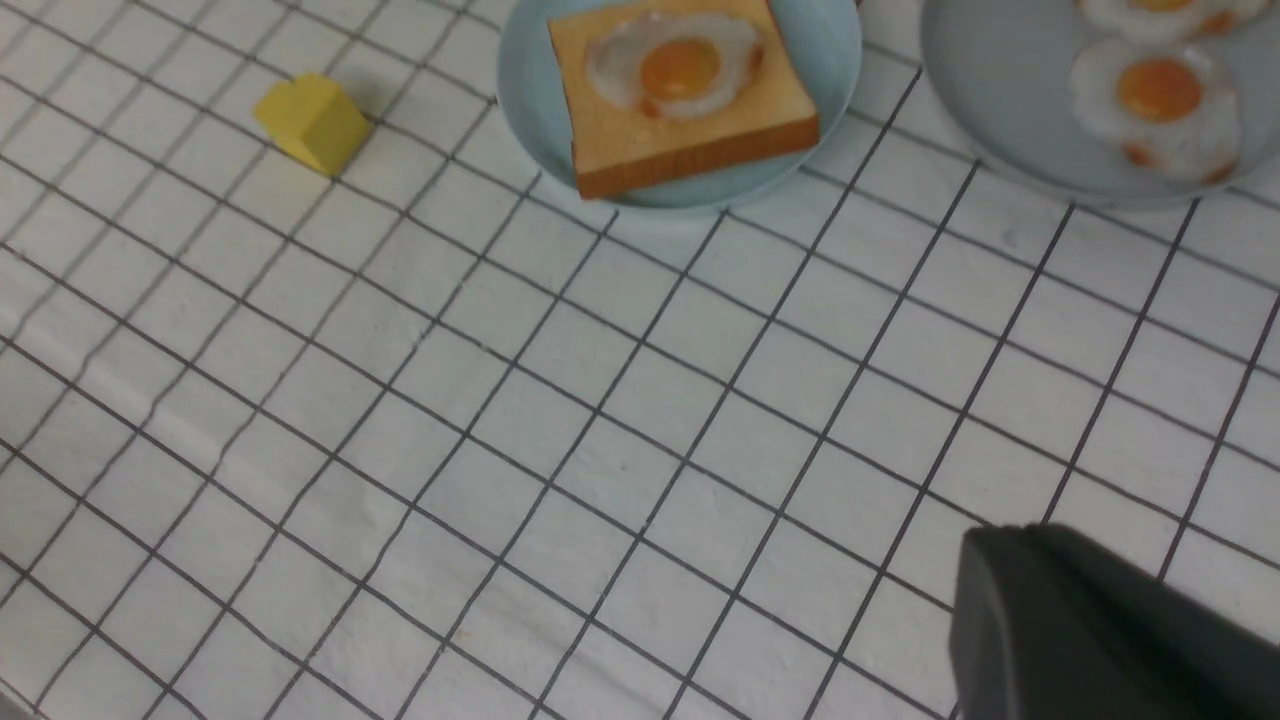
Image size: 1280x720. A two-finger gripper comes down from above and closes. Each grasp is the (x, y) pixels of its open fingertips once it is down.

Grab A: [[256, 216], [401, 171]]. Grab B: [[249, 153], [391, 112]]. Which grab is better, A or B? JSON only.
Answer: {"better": "B", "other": "misses"}

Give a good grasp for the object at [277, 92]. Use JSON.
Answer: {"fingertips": [[267, 167], [372, 98]]}

